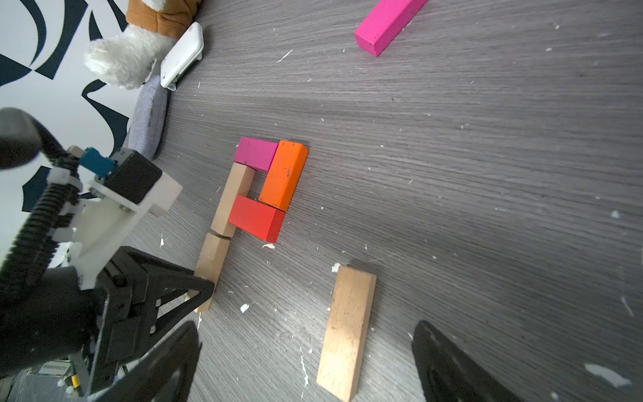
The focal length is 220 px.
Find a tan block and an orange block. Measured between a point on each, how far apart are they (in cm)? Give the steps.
Tan block: at (347, 327), depth ≈ 14.9 cm
Orange block: at (291, 154), depth ≈ 21.2 cm
Offset across the image ≈ 12.7 cm
Depth offset = 21.2 - 14.9 = 6.3 cm
Total distance = √(offset across the image² + depth offset²) = √(12.7² + 6.3²) = 14.2 cm
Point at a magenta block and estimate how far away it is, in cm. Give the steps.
Location: (255, 151)
Opposite edges: (250, 167), (260, 140)
Size in the image = √((260 - 250)² + (167 - 140)²) = 29 px
True size ≈ 2.9 cm
Distance = focal length × true size / size in the image = 220 × 2.9 / 29 = 22.0 cm
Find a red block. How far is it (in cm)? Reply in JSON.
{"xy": [255, 216], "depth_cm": 21.7}
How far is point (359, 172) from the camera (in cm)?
18.7
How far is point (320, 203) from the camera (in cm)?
20.0
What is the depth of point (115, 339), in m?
0.15
